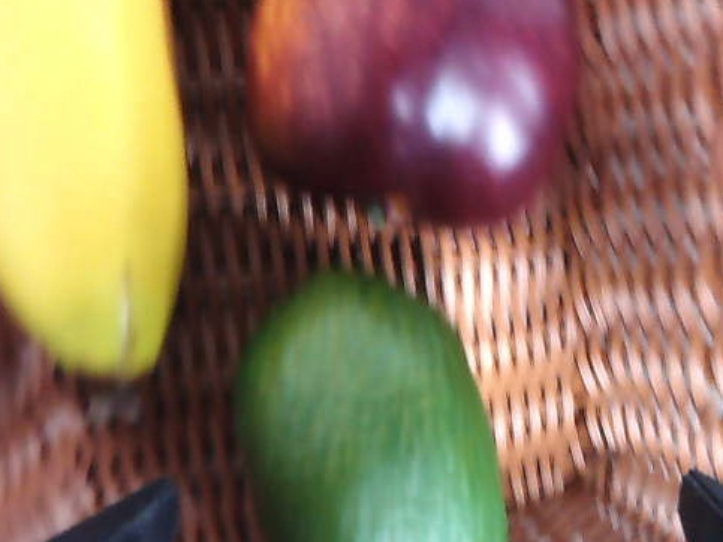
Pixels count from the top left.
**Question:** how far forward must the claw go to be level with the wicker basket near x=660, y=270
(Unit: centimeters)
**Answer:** About 5.2 centimeters

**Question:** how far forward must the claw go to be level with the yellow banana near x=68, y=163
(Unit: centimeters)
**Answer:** About 1.4 centimeters

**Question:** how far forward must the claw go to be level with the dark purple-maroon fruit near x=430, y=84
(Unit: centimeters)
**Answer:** About 1.4 centimeters

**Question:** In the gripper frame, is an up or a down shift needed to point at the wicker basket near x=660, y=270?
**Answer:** Up

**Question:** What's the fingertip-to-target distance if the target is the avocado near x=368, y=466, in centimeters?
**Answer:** About 1.3 centimeters

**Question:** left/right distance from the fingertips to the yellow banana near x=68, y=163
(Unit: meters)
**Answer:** Left: 0.063 meters

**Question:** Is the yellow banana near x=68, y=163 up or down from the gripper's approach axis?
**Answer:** Up

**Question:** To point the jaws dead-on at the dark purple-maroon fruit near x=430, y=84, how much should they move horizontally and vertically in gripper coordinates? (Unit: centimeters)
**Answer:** Left: 0.1 centimeters, up: 7.0 centimeters

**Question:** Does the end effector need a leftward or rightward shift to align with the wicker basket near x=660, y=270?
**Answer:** Right

